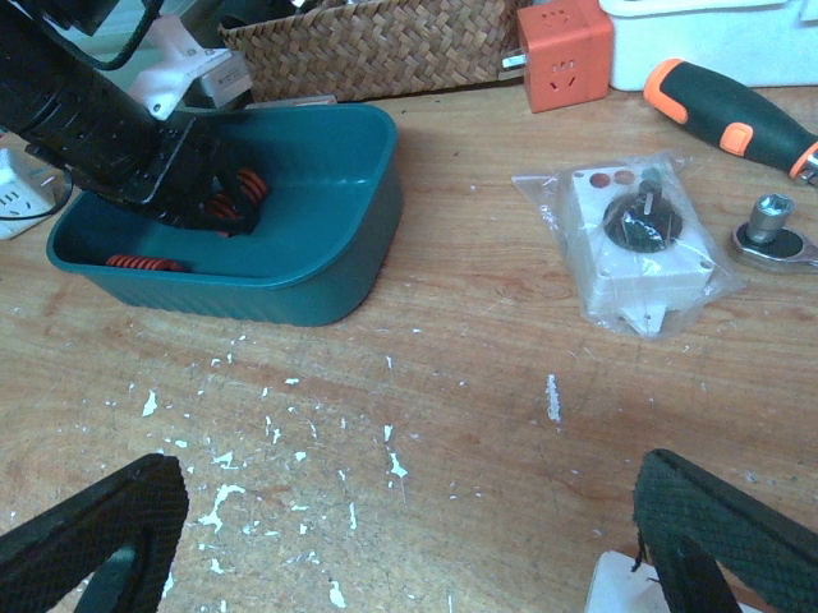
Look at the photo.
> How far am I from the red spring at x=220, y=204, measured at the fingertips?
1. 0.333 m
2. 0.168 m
1
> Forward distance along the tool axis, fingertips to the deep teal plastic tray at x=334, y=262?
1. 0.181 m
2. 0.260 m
1
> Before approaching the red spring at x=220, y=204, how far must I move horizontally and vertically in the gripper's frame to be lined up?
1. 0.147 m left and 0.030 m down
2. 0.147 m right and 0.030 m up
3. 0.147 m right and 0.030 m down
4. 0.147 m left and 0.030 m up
1
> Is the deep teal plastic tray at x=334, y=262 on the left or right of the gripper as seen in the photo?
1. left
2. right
1
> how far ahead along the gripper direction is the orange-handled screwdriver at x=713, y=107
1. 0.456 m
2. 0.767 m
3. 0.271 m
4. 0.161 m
3
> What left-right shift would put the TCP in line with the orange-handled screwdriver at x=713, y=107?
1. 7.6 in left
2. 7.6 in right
2
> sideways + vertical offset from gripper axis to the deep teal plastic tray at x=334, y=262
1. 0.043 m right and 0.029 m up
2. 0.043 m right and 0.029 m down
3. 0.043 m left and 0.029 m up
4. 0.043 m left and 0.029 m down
4
